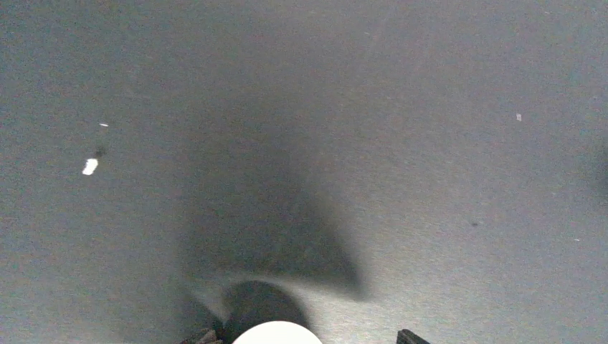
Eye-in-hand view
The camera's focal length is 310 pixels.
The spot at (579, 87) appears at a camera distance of 149 mm.
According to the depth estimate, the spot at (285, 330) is 114 mm from the camera.
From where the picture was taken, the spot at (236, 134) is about 112 mm away.
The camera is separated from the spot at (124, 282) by 104 mm.
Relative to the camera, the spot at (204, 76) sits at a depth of 109 mm.
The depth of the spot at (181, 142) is 108 mm.
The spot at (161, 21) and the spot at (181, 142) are 42 mm apart.
